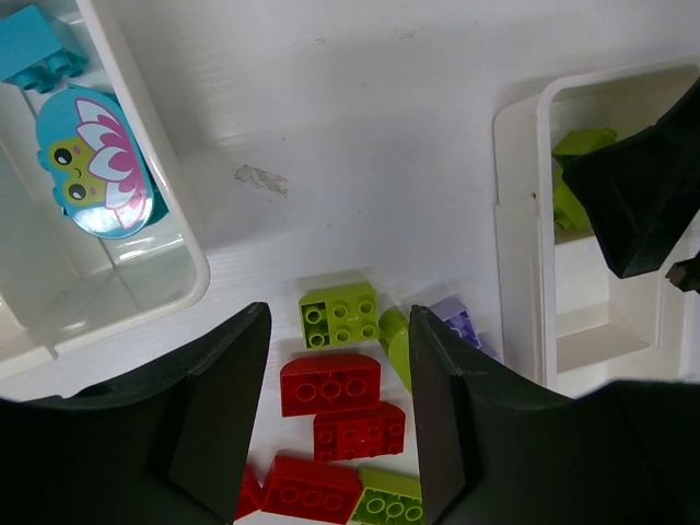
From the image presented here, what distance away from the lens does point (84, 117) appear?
6.85 inches

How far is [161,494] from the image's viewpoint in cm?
7.4

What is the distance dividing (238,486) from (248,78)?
201mm

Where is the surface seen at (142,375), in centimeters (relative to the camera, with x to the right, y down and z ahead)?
(-4.1, 2.2, 8.5)

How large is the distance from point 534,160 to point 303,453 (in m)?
0.243

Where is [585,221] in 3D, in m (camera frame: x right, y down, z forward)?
(0.139, -0.027, 0.252)

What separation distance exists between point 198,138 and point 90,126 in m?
0.066

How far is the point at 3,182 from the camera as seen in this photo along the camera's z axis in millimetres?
208

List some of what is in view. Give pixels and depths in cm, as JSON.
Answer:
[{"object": "wide tray", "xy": [191, 243], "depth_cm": 16.2}, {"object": "teal brick", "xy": [38, 50], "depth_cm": 18.5}]

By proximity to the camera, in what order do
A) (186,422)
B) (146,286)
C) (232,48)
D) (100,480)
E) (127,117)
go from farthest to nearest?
(232,48)
(146,286)
(127,117)
(186,422)
(100,480)

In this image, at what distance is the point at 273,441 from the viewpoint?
300 millimetres

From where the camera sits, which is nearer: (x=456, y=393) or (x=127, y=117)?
(x=456, y=393)

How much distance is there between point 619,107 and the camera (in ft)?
0.870

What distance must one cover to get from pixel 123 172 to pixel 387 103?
147mm

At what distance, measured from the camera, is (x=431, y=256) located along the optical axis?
281 millimetres

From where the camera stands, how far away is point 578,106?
0.877ft

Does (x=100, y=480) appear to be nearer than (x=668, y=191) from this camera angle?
Yes

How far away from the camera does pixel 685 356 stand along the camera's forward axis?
0.870 ft
